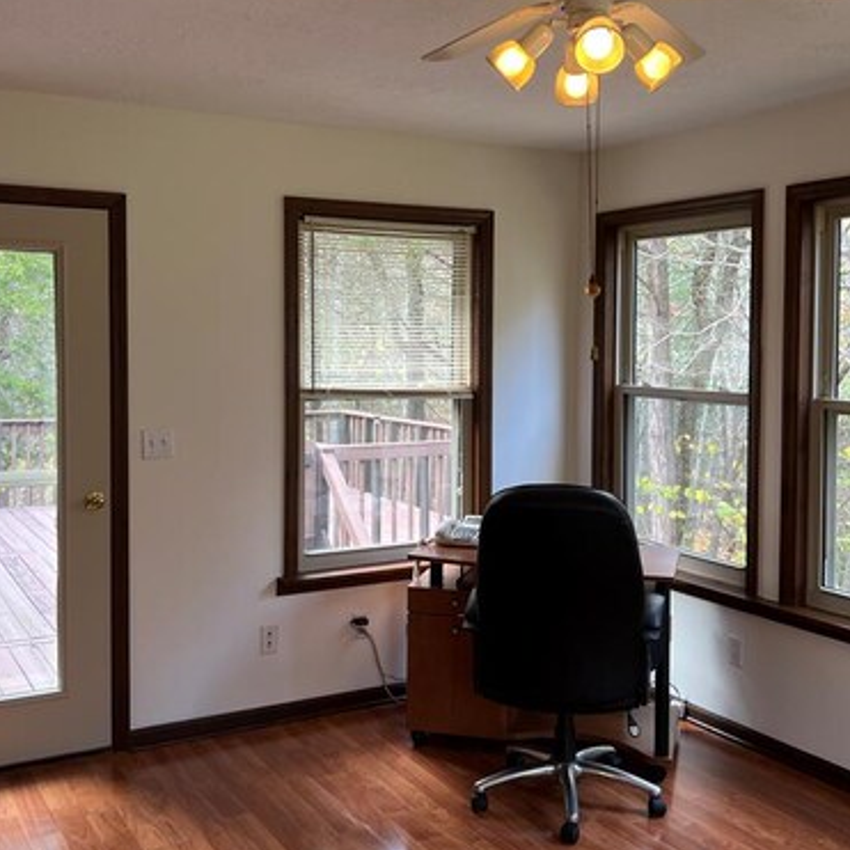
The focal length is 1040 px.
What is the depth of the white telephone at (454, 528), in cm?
400.2
